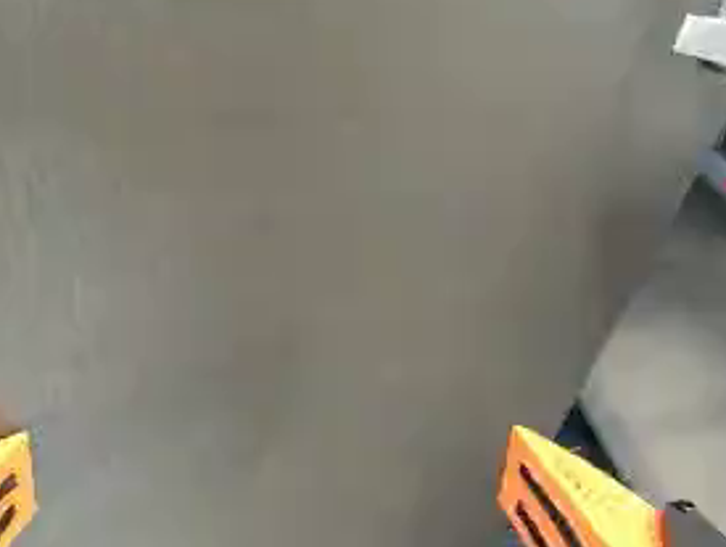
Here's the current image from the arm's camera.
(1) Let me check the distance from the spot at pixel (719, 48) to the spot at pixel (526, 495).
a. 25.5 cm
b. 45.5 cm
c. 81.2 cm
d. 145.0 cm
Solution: a.
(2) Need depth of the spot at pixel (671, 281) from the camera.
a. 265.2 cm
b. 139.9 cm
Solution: b.
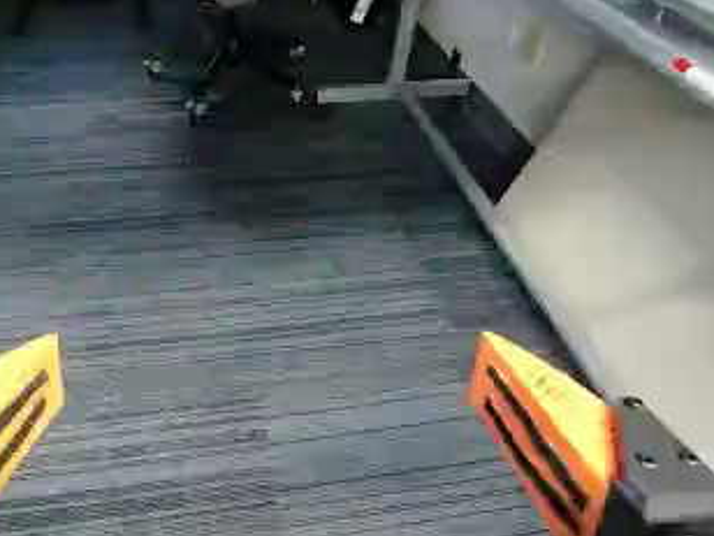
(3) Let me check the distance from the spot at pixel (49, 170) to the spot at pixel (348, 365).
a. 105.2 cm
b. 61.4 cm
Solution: a.
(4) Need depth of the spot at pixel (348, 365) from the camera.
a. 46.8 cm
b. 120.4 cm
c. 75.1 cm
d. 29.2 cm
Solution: b.
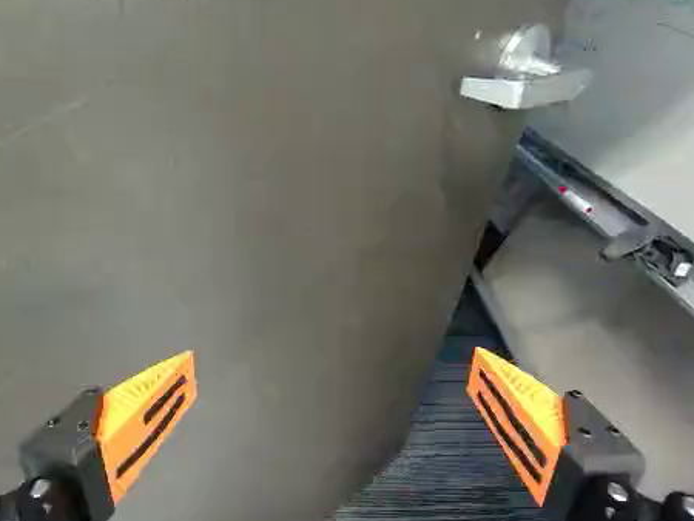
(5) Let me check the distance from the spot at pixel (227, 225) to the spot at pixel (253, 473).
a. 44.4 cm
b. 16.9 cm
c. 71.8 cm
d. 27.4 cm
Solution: a.
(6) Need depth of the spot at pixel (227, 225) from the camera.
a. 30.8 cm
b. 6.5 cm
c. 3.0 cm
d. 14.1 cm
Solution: a.
